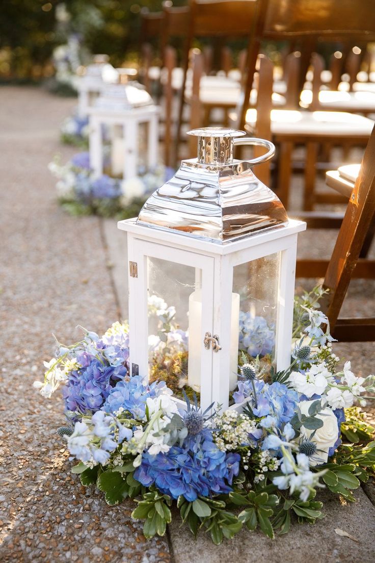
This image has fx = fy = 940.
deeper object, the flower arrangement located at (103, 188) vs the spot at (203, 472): flower arrangement located at (103, 188)
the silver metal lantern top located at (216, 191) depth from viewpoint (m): 1.25
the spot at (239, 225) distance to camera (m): 1.25
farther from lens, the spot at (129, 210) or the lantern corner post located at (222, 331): spot at (129, 210)
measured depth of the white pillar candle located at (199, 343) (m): 1.34
